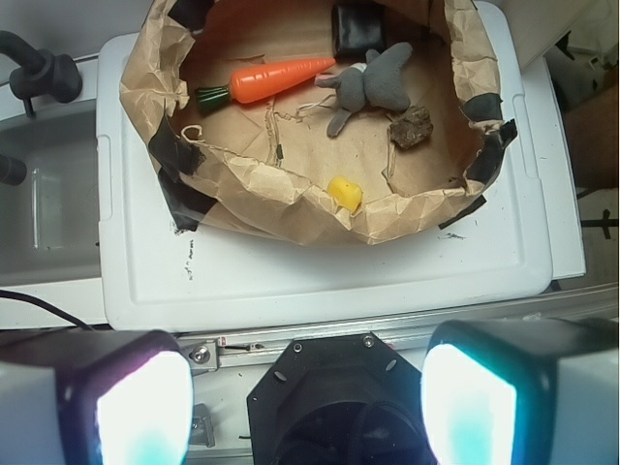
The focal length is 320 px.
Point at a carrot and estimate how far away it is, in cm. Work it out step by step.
Position in the image: (255, 82)
Opposite edges: (198, 97), (334, 63)
Size in pixels = √((334 − 198)² + (97 − 63)²) = 140 px
Actual size ≈ 12.7 cm
Distance = focal length × actual size / size in pixels = 320 × 12.7 / 140 = 29.0 cm
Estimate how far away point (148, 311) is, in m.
0.287
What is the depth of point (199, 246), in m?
0.291
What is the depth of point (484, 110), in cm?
19.2
